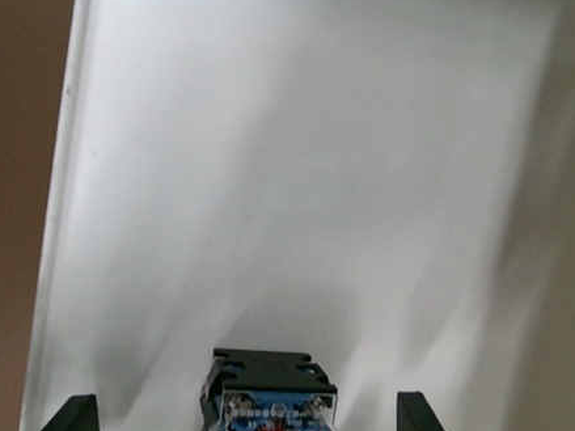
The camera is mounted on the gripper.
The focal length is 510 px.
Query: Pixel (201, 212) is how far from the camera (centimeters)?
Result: 15.2
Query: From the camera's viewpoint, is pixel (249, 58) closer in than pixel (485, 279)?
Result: Yes.
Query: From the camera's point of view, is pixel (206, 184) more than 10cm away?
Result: Yes.
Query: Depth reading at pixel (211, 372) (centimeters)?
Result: 15.5
